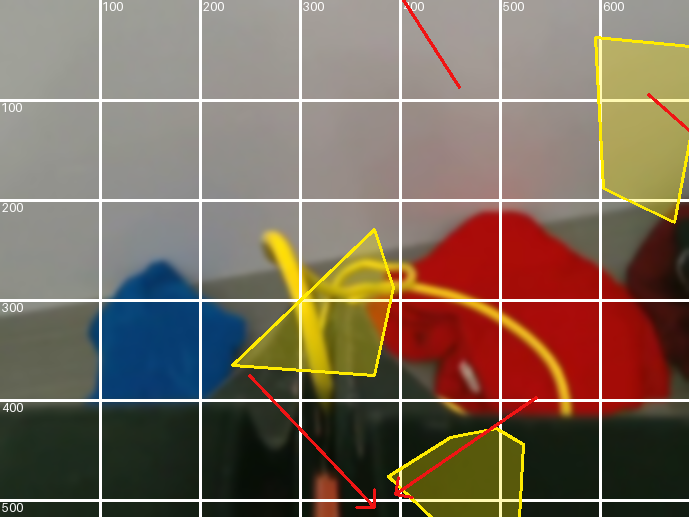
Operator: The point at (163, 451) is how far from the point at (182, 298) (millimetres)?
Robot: 646 mm
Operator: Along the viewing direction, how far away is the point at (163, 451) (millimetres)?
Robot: 38 mm
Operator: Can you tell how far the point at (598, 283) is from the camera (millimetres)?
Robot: 594 mm
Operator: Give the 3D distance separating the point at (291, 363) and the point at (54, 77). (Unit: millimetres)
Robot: 507 mm
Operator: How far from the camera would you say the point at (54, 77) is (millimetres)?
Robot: 522 mm
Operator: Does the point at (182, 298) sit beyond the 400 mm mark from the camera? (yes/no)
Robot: Yes
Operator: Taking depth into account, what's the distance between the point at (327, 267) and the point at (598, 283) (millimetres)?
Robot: 283 mm
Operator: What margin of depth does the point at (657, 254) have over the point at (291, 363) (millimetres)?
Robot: 508 mm
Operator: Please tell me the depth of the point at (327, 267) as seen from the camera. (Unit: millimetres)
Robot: 712 mm
